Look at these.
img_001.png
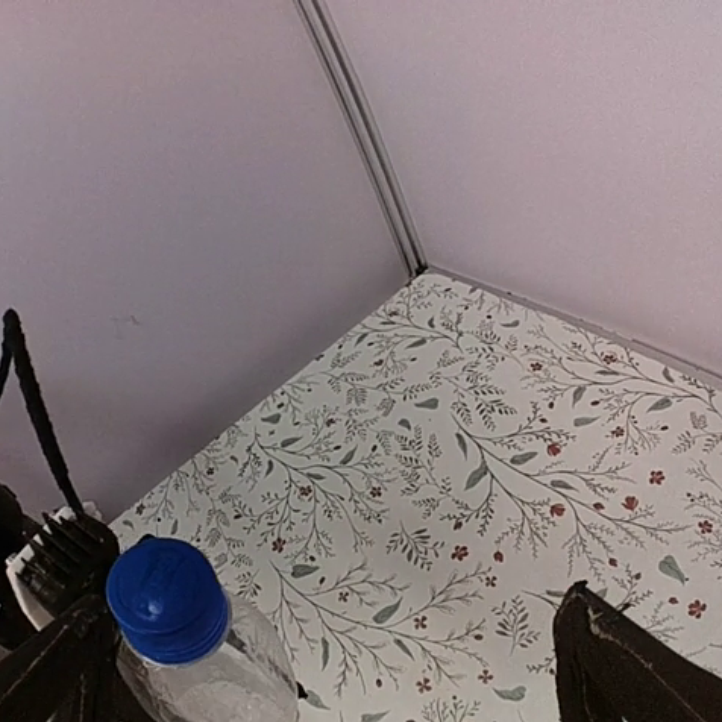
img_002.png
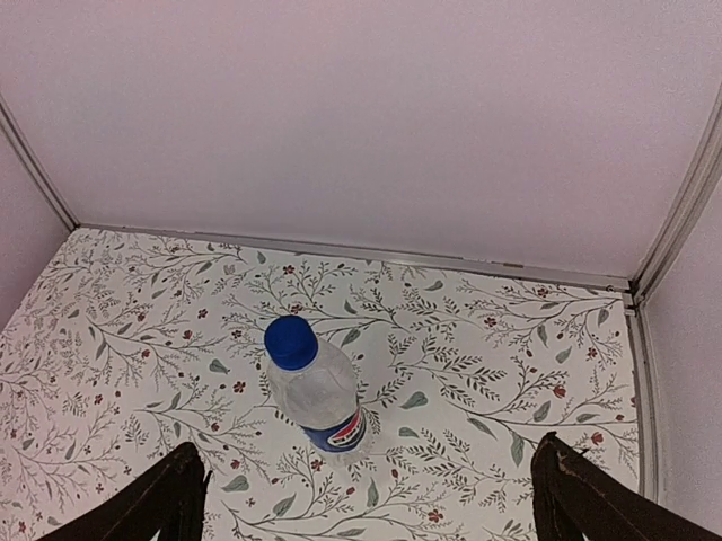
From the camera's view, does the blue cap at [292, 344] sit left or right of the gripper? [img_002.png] left
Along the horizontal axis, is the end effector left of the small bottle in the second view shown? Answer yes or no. no
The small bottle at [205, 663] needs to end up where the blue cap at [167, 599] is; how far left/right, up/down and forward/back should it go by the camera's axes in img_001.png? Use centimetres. 0.6 left, then 2.3 up, then 0.7 back
